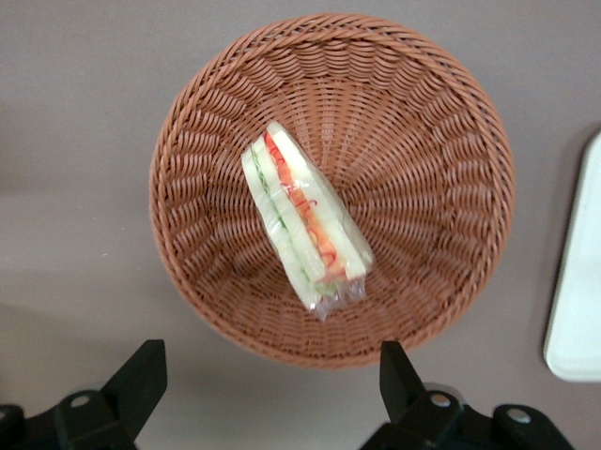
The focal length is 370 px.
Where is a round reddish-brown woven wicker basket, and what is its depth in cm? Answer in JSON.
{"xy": [395, 122], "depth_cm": 31.1}
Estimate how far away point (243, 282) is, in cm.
35.9
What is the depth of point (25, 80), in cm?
32.4
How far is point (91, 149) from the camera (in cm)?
34.0
